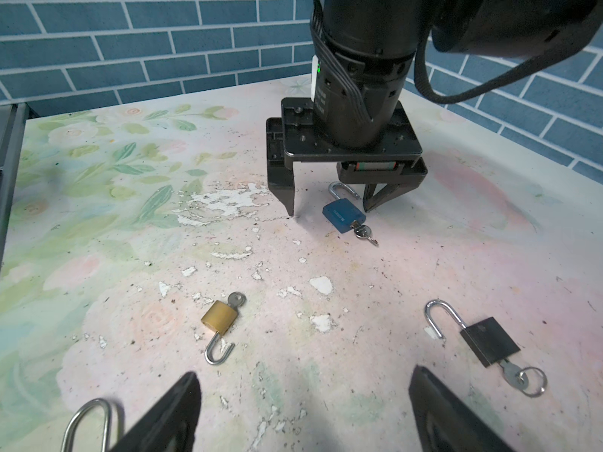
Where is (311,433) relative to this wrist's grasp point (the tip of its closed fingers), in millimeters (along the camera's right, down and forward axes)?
(7, 73, 69)

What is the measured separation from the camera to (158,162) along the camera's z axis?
1.173ft

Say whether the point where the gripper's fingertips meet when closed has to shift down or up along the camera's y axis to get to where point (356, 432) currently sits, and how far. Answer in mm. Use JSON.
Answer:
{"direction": "down", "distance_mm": 73}

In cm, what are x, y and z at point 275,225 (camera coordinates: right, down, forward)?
(-2.9, 0.1, 28.6)

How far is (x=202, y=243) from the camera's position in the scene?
26.4 cm

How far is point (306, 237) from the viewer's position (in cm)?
27.6

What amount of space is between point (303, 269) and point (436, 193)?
21.8 cm

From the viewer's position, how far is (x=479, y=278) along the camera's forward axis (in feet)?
0.826

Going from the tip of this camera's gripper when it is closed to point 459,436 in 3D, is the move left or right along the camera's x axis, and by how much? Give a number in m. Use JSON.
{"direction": "right", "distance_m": 0.041}

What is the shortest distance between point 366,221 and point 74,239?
0.311 meters

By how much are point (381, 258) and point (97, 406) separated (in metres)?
0.254

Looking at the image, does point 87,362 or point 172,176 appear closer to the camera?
point 87,362

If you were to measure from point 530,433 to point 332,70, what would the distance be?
0.257m

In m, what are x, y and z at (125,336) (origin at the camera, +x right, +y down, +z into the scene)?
(-0.138, 0.082, 0.197)

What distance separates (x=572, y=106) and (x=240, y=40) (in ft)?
2.039

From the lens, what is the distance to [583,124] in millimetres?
403

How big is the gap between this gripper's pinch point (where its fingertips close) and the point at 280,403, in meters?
0.101

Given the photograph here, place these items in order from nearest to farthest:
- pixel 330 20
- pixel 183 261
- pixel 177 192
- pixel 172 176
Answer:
pixel 330 20
pixel 183 261
pixel 177 192
pixel 172 176

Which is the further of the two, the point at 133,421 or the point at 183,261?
the point at 183,261

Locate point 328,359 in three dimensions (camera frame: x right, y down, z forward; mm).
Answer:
(21, 97, 193)

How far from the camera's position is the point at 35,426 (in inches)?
6.16

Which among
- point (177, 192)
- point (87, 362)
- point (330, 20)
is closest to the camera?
point (330, 20)

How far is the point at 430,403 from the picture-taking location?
7.6 centimetres

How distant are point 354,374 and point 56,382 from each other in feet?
0.692

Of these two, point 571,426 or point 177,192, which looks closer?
point 571,426

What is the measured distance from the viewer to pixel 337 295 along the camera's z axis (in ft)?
0.758

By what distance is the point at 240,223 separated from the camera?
0.935 ft
